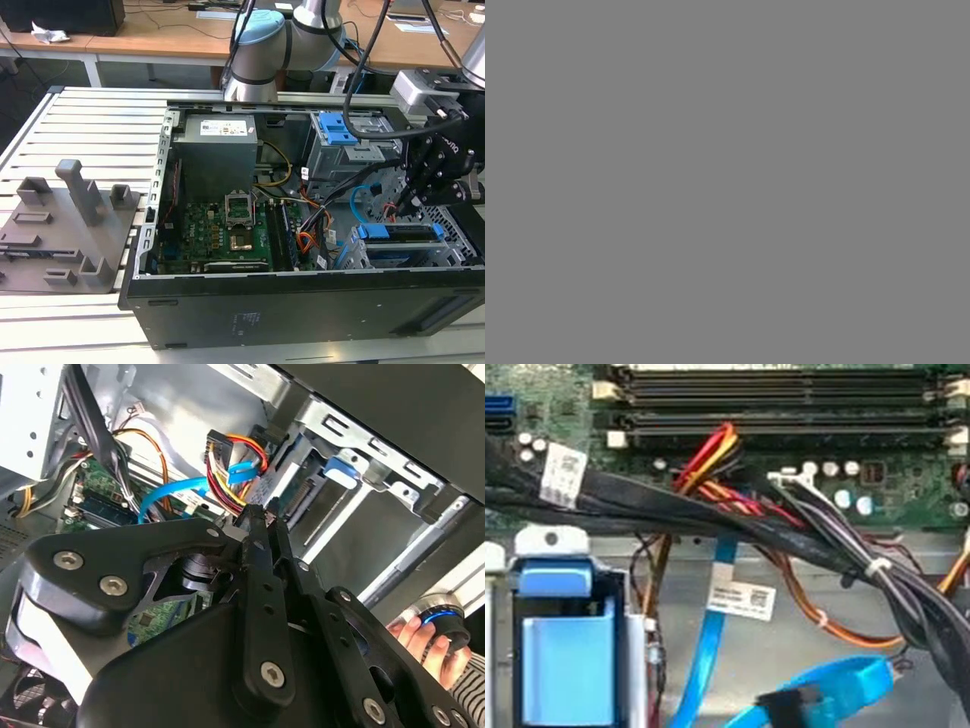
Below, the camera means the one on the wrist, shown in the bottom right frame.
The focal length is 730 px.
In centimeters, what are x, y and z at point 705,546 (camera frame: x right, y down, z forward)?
(-1.0, 0.0, 32.9)

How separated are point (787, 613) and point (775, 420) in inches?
3.46

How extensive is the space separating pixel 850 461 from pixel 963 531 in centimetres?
6.3

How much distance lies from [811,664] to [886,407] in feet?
0.388

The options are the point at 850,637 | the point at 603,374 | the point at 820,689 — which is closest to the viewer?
the point at 820,689

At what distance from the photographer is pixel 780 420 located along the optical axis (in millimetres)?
315

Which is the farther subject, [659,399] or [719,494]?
[659,399]

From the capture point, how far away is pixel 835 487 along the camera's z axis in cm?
32.3

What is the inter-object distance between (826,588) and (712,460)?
10.7cm

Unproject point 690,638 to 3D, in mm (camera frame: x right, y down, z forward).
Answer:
(-17, 42, 327)

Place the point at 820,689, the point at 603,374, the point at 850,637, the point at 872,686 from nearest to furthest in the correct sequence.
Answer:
the point at 820,689 → the point at 872,686 → the point at 603,374 → the point at 850,637

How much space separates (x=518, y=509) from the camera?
25.0cm

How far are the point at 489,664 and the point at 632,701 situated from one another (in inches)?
1.46

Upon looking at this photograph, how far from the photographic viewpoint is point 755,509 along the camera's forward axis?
0.272 meters

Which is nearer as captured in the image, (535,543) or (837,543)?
(535,543)

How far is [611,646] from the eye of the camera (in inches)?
6.84

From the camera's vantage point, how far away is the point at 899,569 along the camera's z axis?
26.9cm

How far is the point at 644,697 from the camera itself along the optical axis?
184 mm

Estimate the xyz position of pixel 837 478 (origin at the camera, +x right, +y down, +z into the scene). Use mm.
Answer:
(46, -29, 323)

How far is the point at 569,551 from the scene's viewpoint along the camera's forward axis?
0.560ft

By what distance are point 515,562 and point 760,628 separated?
7.09 inches

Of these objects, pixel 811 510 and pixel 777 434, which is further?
pixel 777 434

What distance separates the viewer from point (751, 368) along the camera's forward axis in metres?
0.324
